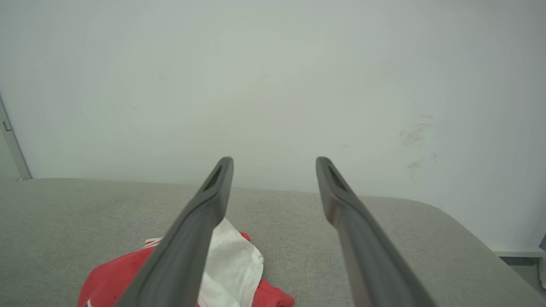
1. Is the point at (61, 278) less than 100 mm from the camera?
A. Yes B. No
B
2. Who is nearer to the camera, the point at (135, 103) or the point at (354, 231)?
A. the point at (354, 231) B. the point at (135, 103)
A
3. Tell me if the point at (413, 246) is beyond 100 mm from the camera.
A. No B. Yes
B
